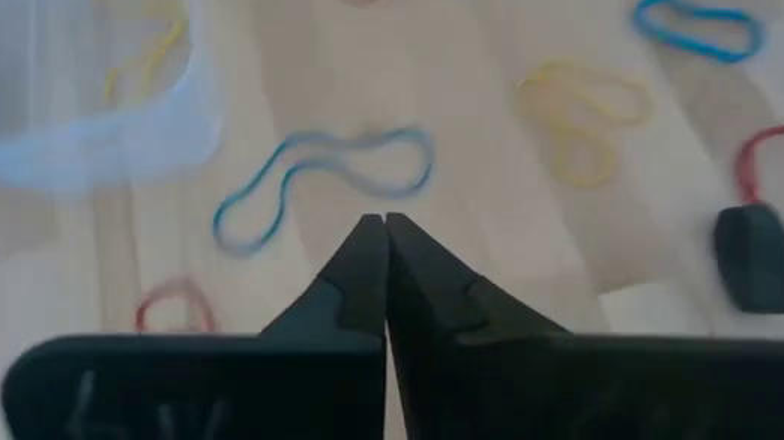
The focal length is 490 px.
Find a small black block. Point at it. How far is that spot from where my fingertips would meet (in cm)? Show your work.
Where the fingertips would meet: at (379, 253), depth: about 10.9 cm
Small black block: at (751, 239), depth: about 23.3 cm
Ahead = object depth - fingertip depth = 23.3 - 10.9 = 12.4 cm
Right of the fingertips: about 19.1 cm
Down from the fingertips: about 1.5 cm
Straight-line distance = sqrt(ahead^2 + right^2 + down^2) = sqrt(12.4^2 + 19.1^2 + 1.5^2) = 22.8 cm
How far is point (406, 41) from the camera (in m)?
0.315
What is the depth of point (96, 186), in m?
0.291
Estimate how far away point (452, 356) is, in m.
0.062
